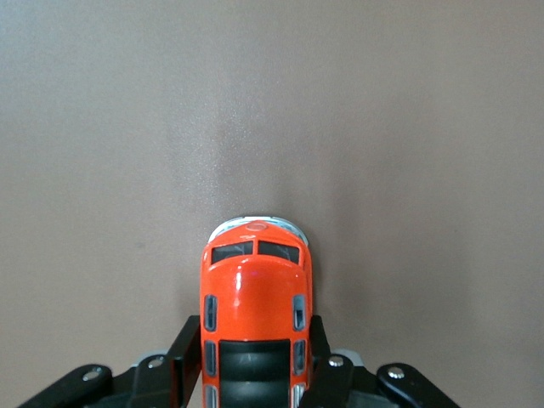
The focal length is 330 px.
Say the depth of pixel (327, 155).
172 mm.
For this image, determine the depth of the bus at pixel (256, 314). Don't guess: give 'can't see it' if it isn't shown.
128 mm.
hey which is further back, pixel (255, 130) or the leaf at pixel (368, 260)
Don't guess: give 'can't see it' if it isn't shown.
can't see it
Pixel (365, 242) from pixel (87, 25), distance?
187 mm.
